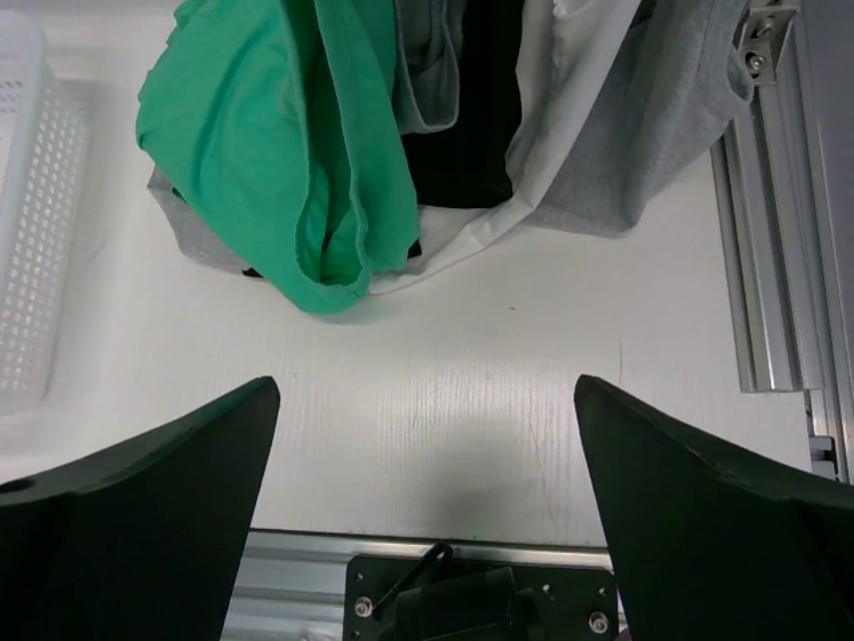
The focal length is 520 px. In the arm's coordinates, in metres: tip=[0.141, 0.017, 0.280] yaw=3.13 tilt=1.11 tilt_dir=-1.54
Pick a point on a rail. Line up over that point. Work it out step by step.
Rail: at (767, 241)
Spot straight below the gripper: (458, 424)
Gap right in the picture ≈ 0.237 m
Gap up in the picture ≈ 0.134 m
Picture right, in the arm's axes = (cos(yaw), sin(yaw)) = (cos(3.13), sin(3.13)) = (-1.000, 0.012)
Picture up, in the arm's axes = (-sin(yaw), cos(yaw)) = (-0.012, -1.000)
Move = gap right × picture right + gap up × picture up = 0.237 × (-1.000, 0.012) + 0.134 × (-0.012, -1.000) = (-0.239, -0.131) m
New position = tip + move = (0.141, 0.017) + (-0.239, -0.131) = (-0.098, -0.114) m
Length of the move = √((-0.239)² + (-0.131)²) = 0.273 m
Lined up already (within 0.02 m)? 0.273 ≥ 0.02, so no
